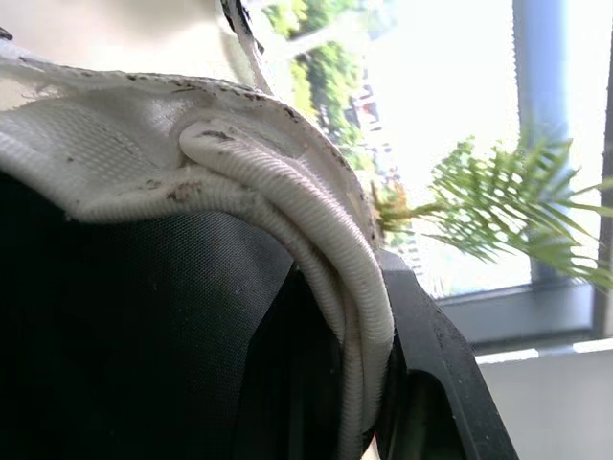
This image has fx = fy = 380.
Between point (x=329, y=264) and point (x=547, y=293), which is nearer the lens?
point (x=329, y=264)
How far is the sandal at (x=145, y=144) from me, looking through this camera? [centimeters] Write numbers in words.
six centimetres
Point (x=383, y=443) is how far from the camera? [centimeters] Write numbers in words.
six centimetres
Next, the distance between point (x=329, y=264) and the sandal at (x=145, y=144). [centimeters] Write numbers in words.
three centimetres
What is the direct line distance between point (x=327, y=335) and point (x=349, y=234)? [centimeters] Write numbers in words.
two centimetres
